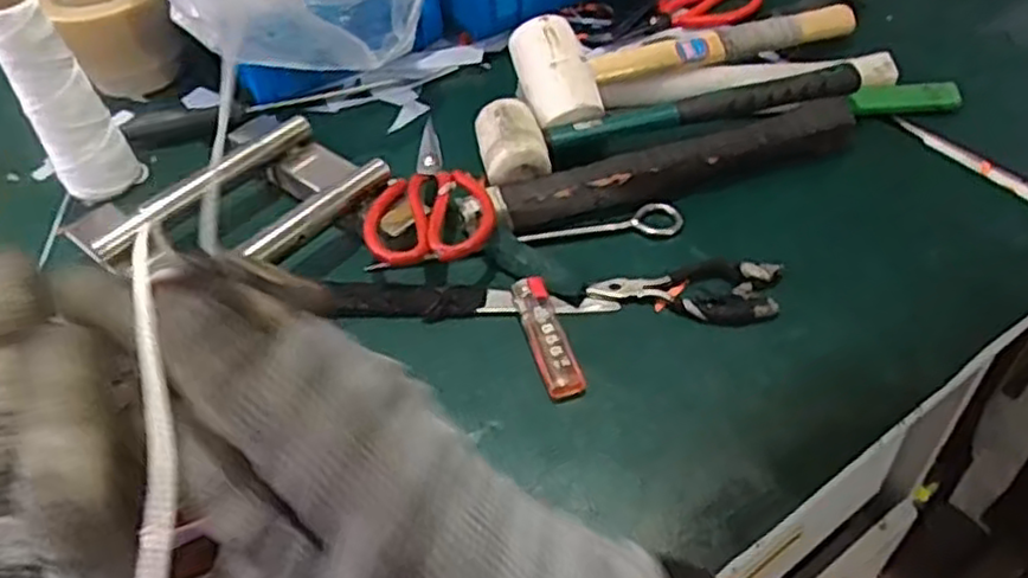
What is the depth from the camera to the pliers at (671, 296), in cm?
51.5
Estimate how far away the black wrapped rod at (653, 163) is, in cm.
58.2
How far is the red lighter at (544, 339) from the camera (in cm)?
49.5
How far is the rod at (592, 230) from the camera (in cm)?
56.7
